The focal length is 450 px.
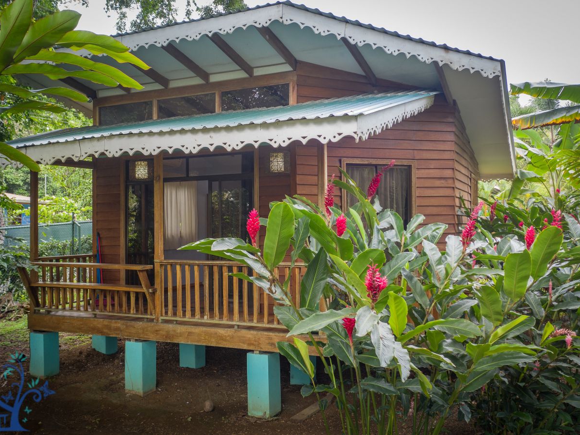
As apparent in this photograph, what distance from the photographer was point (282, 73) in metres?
6.61

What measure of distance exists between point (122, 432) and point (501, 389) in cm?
377

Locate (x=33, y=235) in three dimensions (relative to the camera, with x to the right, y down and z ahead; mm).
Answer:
(-3629, 250, 6294)

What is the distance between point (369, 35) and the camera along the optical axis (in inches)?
209

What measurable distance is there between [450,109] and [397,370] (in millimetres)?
5274

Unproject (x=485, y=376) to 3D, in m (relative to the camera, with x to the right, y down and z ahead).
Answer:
(0.94, 0.76, 2.18)

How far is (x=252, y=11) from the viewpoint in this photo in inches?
209

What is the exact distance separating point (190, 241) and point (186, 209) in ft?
1.93

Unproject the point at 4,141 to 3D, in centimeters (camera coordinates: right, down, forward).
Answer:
(-484, -129, 751)

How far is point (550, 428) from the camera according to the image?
110 inches

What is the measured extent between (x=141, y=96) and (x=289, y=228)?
648 cm

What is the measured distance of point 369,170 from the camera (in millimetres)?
6568

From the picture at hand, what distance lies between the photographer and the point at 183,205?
25.6 feet

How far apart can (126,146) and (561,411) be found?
464 cm

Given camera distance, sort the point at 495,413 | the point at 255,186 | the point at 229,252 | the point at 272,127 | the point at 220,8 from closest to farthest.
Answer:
the point at 229,252 → the point at 495,413 → the point at 272,127 → the point at 255,186 → the point at 220,8

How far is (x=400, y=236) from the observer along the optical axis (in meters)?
2.63

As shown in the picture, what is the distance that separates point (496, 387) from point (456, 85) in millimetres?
4623

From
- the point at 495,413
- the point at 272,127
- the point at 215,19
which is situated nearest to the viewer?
the point at 495,413

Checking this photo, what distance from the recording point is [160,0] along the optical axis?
54.9 ft

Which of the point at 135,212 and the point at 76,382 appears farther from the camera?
the point at 135,212

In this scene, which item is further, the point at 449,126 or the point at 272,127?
the point at 449,126

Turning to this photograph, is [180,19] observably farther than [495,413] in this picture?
Yes

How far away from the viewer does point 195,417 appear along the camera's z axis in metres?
5.00
